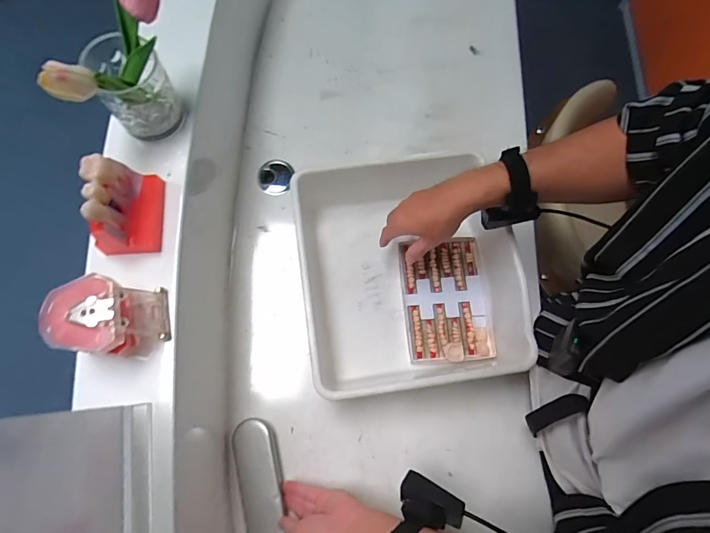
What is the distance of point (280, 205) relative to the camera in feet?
2.255

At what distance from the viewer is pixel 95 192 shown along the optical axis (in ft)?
1.255

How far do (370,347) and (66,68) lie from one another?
19.38 inches

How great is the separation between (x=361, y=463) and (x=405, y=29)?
812 mm

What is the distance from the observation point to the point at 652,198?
0.328 m

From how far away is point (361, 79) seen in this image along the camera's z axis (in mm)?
757

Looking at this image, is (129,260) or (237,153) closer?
(129,260)

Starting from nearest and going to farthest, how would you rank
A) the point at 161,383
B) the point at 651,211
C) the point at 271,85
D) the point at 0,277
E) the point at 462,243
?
the point at 651,211, the point at 161,383, the point at 462,243, the point at 271,85, the point at 0,277

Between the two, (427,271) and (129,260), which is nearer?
(129,260)

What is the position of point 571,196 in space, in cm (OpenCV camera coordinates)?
(25.1, -8.1, 45.4)

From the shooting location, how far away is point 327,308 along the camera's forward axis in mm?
630

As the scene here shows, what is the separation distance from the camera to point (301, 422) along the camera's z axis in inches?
23.13

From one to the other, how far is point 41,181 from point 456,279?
1.308m

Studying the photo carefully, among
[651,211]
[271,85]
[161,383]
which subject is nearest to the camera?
[651,211]

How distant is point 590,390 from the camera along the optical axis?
435 mm

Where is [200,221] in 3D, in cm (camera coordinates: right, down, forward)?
(-27.1, -7.8, 68.6)

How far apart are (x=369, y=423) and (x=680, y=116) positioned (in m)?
0.520

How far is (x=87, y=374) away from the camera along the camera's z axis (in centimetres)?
39.5

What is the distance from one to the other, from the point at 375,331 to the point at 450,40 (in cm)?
61.0

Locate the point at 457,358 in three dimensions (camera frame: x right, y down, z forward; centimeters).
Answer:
(15.5, 13.9, 59.5)

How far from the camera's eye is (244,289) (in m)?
0.649

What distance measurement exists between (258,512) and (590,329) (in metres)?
0.480

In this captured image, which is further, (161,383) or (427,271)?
(427,271)
